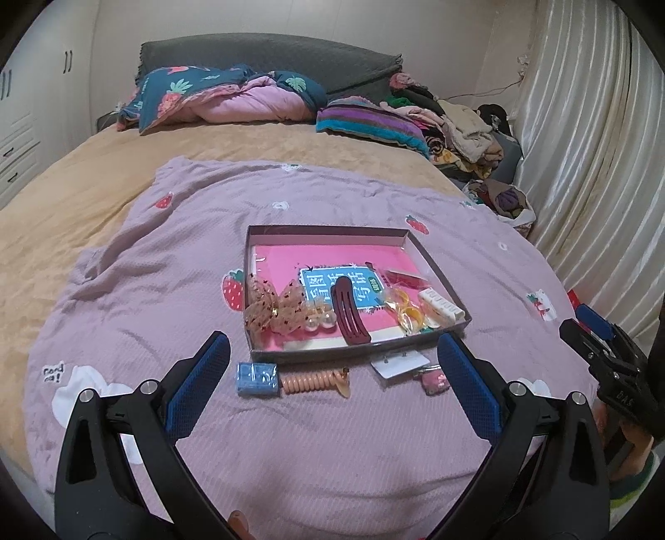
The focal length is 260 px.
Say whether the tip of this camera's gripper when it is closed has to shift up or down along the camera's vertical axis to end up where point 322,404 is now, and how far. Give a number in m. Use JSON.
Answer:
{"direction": "down", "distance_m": 0.115}

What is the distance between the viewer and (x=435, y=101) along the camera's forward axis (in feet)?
5.29

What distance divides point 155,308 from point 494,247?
2.434 feet

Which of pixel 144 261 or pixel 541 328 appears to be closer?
pixel 144 261

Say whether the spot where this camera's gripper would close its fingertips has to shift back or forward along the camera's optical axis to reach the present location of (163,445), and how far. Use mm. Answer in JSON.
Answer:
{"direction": "back", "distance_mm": 90}

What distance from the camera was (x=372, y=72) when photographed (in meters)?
1.62

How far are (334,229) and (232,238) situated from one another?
17.6 cm

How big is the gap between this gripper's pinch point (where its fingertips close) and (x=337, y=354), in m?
0.15

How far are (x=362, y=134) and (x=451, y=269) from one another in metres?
0.93

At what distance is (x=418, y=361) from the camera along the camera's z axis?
0.28m

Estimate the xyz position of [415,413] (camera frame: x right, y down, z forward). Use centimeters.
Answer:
(9.6, 17.3, 25.0)

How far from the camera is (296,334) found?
0.30m

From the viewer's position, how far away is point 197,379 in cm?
7.5

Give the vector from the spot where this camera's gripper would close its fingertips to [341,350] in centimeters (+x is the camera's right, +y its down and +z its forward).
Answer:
(1.0, 5.8, 13.5)

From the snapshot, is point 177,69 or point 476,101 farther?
point 476,101

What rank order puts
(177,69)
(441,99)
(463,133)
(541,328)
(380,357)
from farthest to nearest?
(441,99) > (463,133) > (177,69) > (541,328) > (380,357)

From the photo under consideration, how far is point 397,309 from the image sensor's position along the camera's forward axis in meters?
0.35

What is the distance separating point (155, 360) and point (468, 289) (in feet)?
1.66

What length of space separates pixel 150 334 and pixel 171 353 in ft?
0.14

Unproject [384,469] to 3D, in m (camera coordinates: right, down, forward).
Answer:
(0.054, 0.210, 0.196)

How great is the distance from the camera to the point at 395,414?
247 millimetres

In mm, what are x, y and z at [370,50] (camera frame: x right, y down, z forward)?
(318, -1810, 1577)

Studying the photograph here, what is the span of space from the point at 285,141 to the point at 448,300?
0.84m

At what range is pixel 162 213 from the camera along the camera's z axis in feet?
1.30

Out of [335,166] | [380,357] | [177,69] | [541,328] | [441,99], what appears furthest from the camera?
[441,99]

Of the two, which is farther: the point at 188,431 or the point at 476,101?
the point at 476,101

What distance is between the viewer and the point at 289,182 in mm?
593
